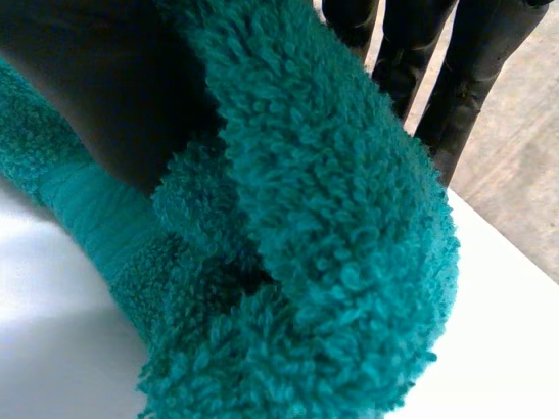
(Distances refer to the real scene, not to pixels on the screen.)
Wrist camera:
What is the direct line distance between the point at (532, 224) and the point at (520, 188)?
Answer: Estimated: 5.3 centimeters.
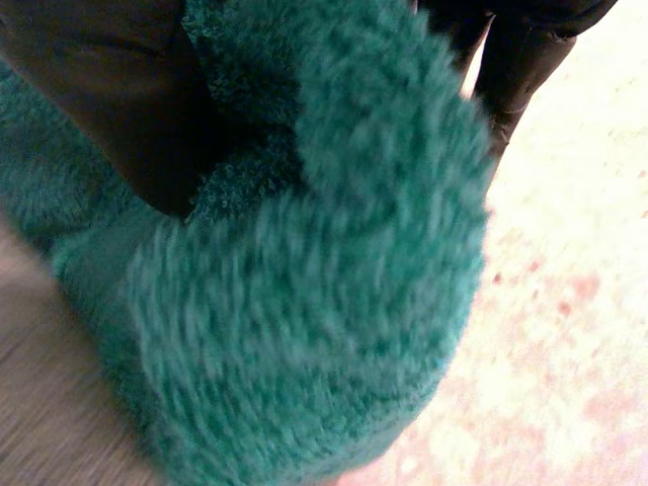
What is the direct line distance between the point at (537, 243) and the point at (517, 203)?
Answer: Estimated: 4.9 centimeters.
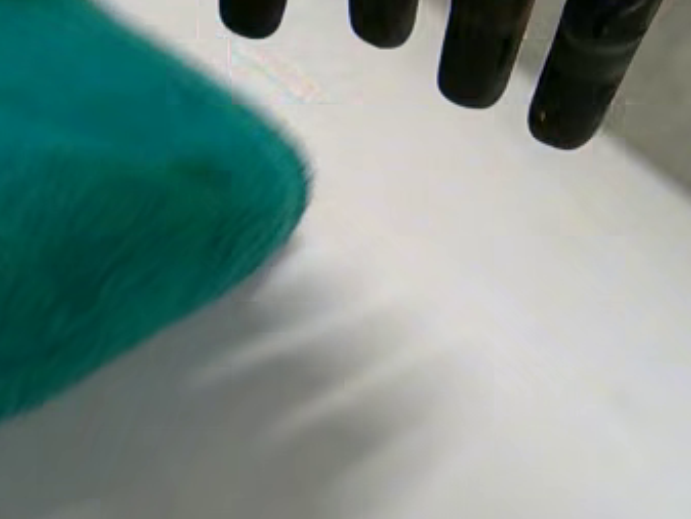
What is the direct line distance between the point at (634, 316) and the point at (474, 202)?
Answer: Estimated: 7.6 centimeters.
